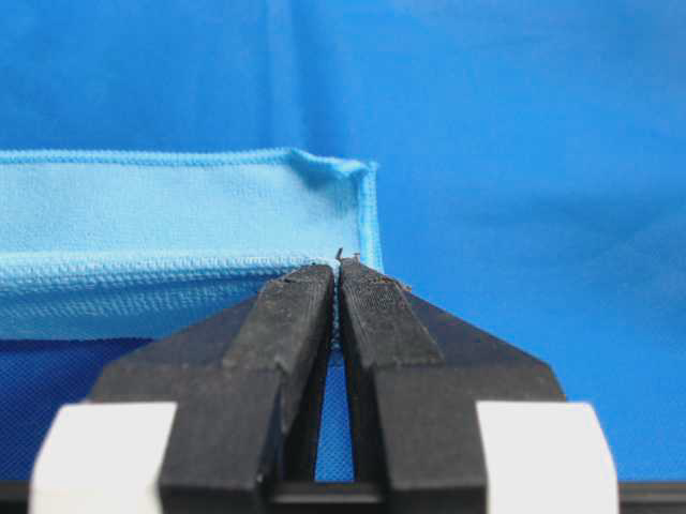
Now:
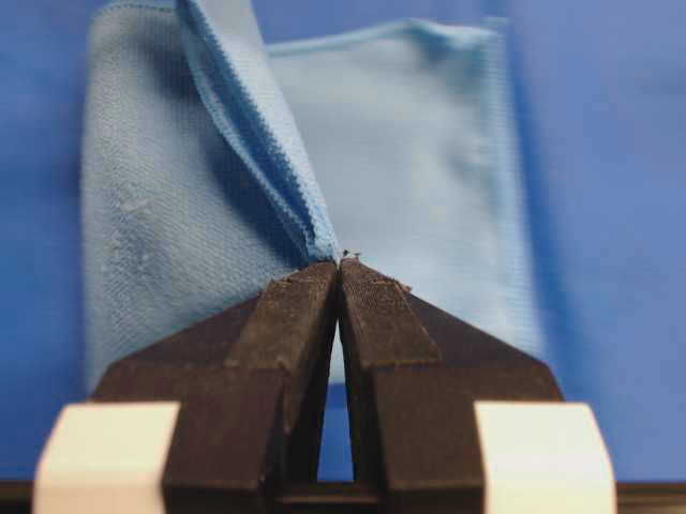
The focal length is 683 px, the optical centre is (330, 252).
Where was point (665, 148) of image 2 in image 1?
[465, 282]
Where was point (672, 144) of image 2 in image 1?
[473, 277]
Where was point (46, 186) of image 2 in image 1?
out of view
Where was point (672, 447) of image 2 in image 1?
out of view
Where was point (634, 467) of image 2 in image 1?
out of view
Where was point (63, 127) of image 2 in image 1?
out of view
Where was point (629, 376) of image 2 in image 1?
out of view
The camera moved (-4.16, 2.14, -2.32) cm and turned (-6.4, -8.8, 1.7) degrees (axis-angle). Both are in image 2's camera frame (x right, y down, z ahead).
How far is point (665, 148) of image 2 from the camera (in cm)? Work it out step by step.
Same point in image 1: (465, 282)
Lens distortion: small
Corrected for the turn = (465, 282) rotated by (6.4, 8.8, -1.7) degrees = (578, 199)
Disparity in x = 578 − 665 = -87 px
Pixels from centre = 578 − 330 = 248 px
Depth = (focal length × move right − pixels from centre × move ahead) ÷ disparity = (683 × (-4.16) − 248 × (-2.32)) ÷ (-87) = (-2841.28 − (-575.36)) ÷ (-87) = -2265.92 ÷ (-87) = 26.0 cm
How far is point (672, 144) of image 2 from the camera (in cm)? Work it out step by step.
Same point in image 1: (473, 277)
Lens distortion: small
Corrected for the turn = (473, 277) rotated by (6.4, 8.8, -1.7) degrees = (587, 194)
Disparity in x = 587 − 672 = -85 px
Pixels from centre = 587 − 330 = 257 px
Depth = (focal length × move right − pixels from centre × move ahead) ÷ disparity = (683 × (-4.16) − 257 × (-2.32)) ÷ (-85) = (-2841.28 − (-596.24)) ÷ (-85) = -2245.04 ÷ (-85) = 26.4 cm
